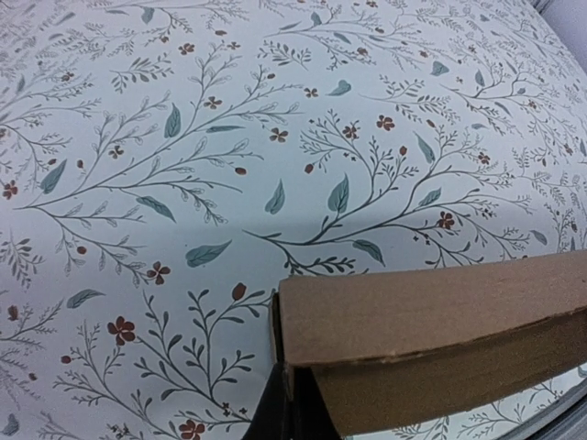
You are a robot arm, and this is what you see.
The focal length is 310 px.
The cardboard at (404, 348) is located 0.042 m from the end effector's fingertips.
